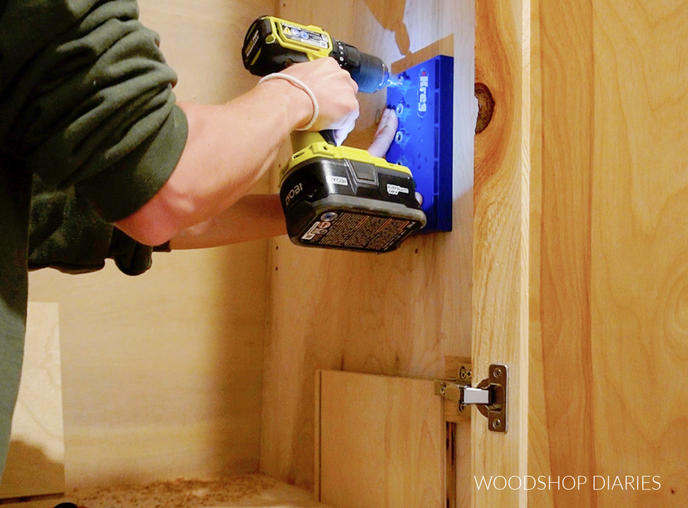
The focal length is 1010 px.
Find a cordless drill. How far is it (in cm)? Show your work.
Location: (328, 168)
Endpoints: (285, 20), (371, 251)
Size in pixels = √((371 - 285)² + (251 - 20)²) = 246 px
True size ≈ 22.5 cm
Distance from the camera = focal length · true size / size in pixels = 1010 · 22.5 / 246 = 92.4 cm
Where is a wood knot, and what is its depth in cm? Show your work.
Location: (484, 107)
Endpoints: (481, 132), (484, 84)
Size in pixels = √((484 - 481)² + (132 - 84)²) = 48 px
True size ≈ 3.9 cm
Distance from the camera = focal length · true size / size in pixels = 1010 · 3.9 / 48 = 82.1 cm
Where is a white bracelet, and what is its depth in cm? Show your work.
Location: (302, 88)
Endpoints: (278, 72), (317, 119)
Size in pixels = √((317 - 278)² + (119 - 72)²) = 61 px
True size ≈ 5.2 cm
Distance from the camera = focal length · true size / size in pixels = 1010 · 5.2 / 61 = 86.1 cm
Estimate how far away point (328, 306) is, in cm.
118.5
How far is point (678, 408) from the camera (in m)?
0.726
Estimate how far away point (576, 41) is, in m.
0.803
